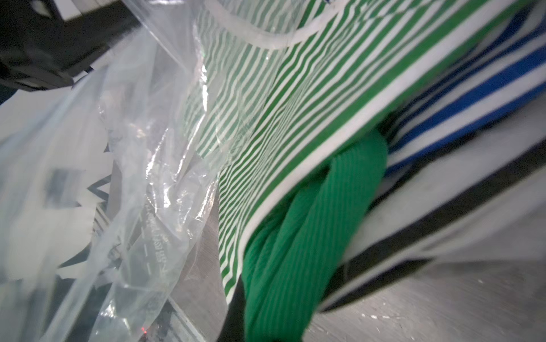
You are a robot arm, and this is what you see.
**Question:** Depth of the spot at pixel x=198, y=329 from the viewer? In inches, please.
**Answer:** 11.7

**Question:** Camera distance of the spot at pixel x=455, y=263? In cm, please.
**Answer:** 13.3

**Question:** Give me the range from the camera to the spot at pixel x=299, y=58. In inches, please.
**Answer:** 6.3

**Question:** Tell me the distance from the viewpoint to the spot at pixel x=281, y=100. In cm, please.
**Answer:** 17.3

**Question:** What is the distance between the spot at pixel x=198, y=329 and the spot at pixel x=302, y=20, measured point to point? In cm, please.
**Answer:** 39.6

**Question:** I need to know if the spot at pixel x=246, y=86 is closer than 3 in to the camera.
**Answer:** No

